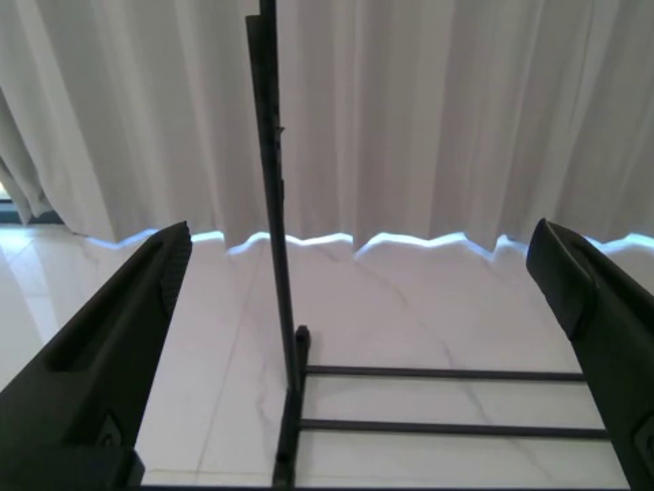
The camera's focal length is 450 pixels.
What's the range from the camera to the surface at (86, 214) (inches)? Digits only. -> 57.4
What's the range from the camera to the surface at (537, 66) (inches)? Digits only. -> 45.5
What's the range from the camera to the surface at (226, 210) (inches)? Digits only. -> 55.0
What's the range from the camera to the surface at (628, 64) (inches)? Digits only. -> 45.6
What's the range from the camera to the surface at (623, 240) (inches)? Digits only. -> 57.0
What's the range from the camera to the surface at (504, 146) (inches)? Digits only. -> 49.7
